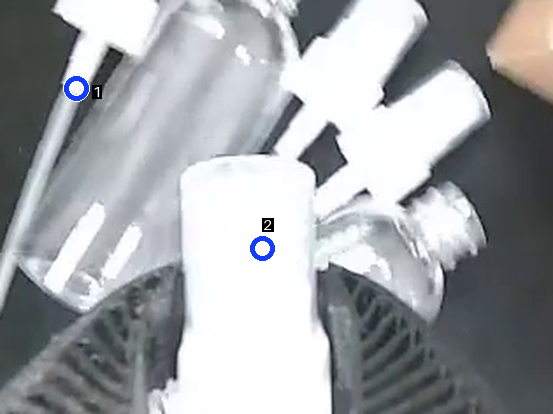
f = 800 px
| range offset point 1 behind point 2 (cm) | 12.1 |
